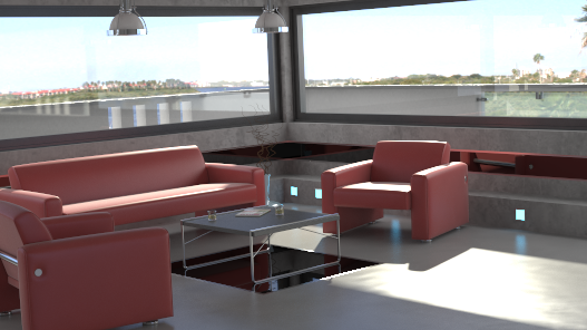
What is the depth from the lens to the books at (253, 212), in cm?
893.5
